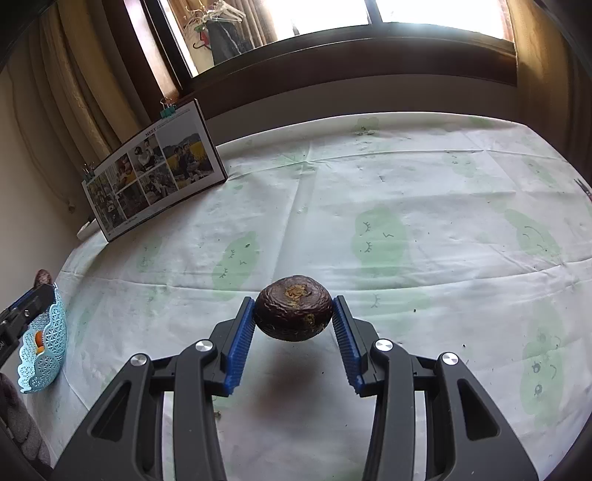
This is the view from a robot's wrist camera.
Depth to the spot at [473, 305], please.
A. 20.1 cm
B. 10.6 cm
B
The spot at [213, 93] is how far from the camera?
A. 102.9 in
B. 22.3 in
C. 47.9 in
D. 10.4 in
B
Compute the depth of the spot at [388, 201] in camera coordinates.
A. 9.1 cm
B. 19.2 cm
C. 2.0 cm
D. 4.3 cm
B
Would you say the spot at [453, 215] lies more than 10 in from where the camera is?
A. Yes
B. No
B
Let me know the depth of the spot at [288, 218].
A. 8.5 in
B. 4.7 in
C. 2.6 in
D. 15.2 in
A
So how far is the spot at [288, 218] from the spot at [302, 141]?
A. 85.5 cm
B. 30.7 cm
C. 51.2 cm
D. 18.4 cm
D
